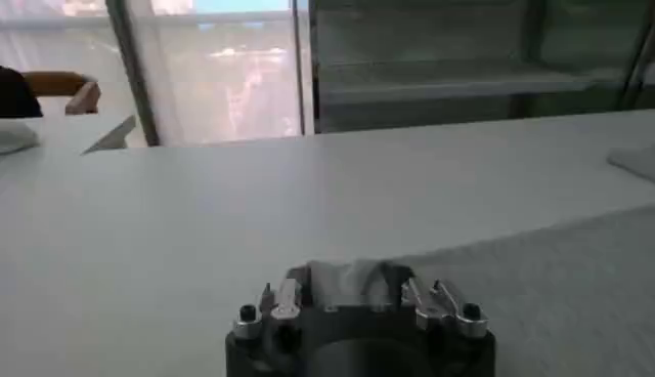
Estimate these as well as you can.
Q1. quick check: point column 313, row 53 or point column 166, row 163 closer to cam?
A1. Point column 166, row 163.

Q2. Camera distance of point column 628, row 174?
A2. 34.4 cm.

Q3. how far away is point column 123, row 143 from the camera in this shot
A3. 55.6 cm.

Q4. What is the direct line distance between point column 166, row 163 and point column 628, row 174?
A4. 50.3 cm.

Q5. How far are point column 221, row 292 and point column 585, row 89 from each other?
A5. 136.1 cm.

Q6. What's the 3D distance point column 262, row 38 to point column 123, row 143?
A6. 102.4 cm.

Q7. Quick one: depth of point column 585, row 89?
A7. 112.1 cm.

Q8. depth of point column 221, row 292
A8. 21.5 cm.

